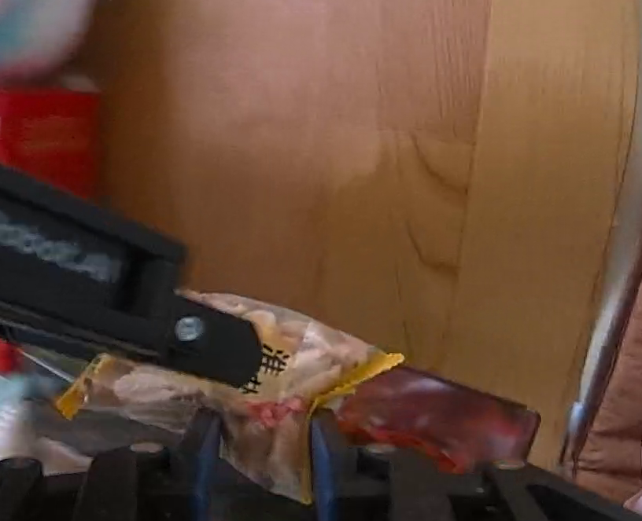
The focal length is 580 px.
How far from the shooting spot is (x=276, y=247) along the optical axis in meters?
0.393

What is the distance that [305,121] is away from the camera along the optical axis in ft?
1.184

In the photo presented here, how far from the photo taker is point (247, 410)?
0.151m

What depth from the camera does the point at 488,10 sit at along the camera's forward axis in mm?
302

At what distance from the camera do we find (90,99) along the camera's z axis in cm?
38.9

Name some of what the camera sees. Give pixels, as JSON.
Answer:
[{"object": "packet", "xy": [308, 362]}, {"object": "box", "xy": [433, 417]}]

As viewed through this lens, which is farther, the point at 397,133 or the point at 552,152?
the point at 397,133

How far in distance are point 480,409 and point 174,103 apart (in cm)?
28.4

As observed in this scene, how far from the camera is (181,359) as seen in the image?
0.371 feet

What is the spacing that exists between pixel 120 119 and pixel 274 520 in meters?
0.327

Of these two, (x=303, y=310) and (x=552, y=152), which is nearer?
(x=552, y=152)

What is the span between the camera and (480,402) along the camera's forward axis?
0.250 meters

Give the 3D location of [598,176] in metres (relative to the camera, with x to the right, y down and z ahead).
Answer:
(0.156, -0.048, 0.303)

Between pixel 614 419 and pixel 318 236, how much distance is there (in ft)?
0.746

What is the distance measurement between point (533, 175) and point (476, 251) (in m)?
0.059

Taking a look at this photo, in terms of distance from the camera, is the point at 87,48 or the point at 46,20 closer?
the point at 46,20

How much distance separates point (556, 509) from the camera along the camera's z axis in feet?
0.259

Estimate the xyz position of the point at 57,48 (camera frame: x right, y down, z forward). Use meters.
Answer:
(-0.172, -0.145, 0.348)
